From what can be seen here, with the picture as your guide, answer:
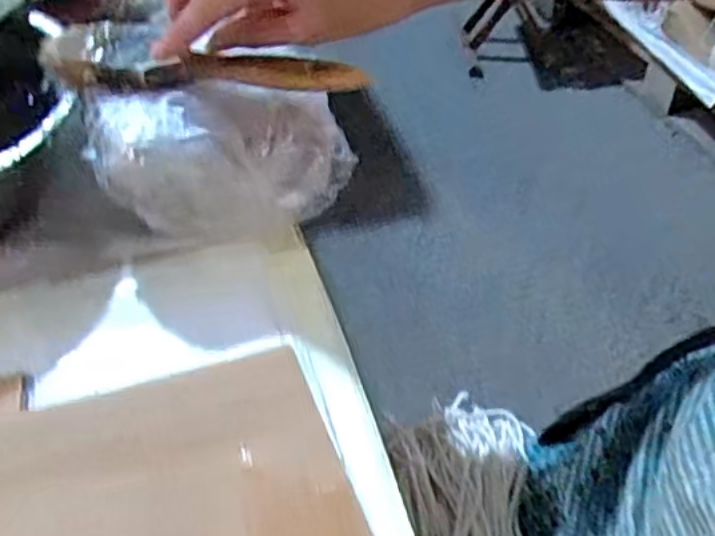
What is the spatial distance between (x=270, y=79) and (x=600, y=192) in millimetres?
1331

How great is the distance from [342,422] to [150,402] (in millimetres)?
89

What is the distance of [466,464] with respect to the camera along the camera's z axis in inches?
16.11

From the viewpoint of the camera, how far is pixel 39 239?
1.365 ft

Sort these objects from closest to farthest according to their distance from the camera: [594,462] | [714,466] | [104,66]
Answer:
[714,466] → [594,462] → [104,66]

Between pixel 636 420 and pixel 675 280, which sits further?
pixel 675 280

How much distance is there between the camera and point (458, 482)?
0.399 meters

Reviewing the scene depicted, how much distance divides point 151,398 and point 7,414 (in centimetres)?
6.2

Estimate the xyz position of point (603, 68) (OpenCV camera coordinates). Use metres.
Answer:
(0.573, -0.464, 1.758)

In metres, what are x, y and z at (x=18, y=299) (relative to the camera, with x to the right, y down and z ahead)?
(-0.177, 0.016, 0.393)

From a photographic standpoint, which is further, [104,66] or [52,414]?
[104,66]

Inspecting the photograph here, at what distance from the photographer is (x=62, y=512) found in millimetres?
312

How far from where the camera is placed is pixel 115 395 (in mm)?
347

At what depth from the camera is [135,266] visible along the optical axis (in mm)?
406

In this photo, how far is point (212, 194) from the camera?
396 millimetres

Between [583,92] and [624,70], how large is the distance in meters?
0.104

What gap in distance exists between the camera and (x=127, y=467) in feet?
1.060

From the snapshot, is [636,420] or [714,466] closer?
[714,466]

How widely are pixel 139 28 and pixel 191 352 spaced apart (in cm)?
20.7

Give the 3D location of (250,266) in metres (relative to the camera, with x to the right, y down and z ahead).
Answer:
(-0.059, -0.001, 0.414)

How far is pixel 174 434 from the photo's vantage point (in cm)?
33.3

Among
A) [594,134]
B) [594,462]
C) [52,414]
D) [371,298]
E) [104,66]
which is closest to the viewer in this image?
[52,414]

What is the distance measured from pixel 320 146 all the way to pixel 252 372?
0.404ft
